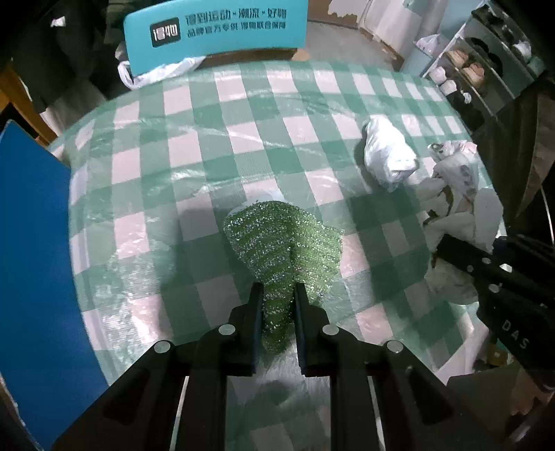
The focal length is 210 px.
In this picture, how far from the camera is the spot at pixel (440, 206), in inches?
4.5 in.
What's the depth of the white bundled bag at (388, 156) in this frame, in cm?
16.4 cm.
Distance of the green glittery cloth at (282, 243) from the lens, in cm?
12.4 cm.
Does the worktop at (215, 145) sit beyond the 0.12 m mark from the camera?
Yes.
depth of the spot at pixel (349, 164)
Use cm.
20.7 cm.
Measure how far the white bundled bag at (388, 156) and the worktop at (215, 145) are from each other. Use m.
0.160 m.
